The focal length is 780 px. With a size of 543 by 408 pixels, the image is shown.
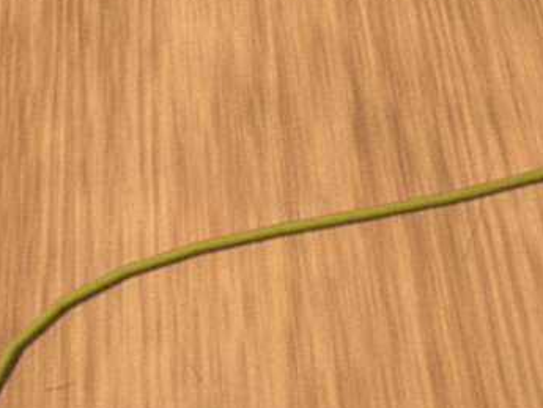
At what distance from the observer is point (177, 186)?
21.7 cm

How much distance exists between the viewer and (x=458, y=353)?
0.611ft

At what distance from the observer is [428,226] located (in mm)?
201

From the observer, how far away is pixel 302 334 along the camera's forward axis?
194 millimetres

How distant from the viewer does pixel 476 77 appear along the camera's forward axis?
8.58 inches

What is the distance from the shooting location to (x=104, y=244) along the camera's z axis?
0.699 feet

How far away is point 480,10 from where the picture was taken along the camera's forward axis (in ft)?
0.746

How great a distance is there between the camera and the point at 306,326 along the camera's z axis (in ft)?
0.640

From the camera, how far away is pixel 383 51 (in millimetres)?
226
